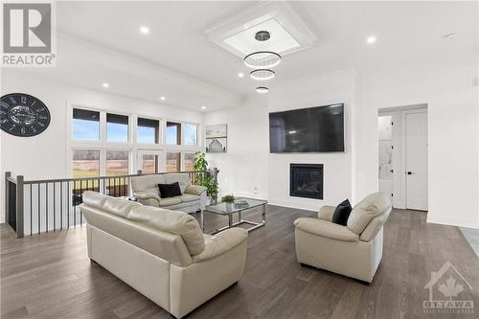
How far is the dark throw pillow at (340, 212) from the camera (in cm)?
279.7
